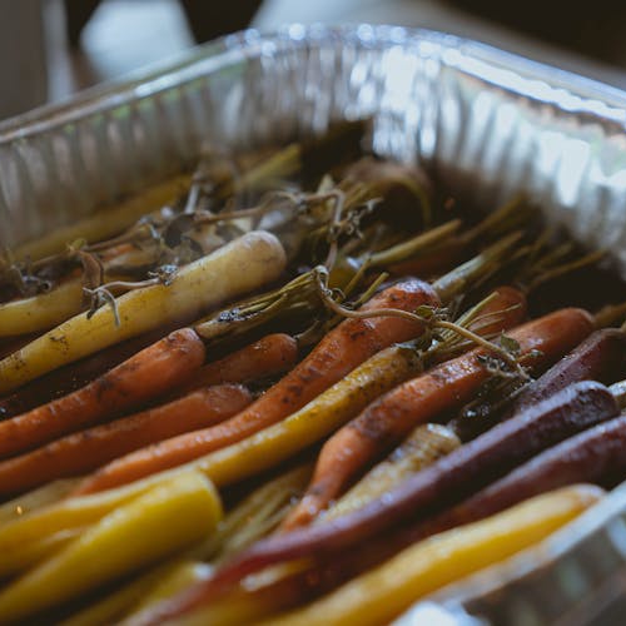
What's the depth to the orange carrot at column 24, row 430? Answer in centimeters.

40.7

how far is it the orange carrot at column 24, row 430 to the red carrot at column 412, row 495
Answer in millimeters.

121

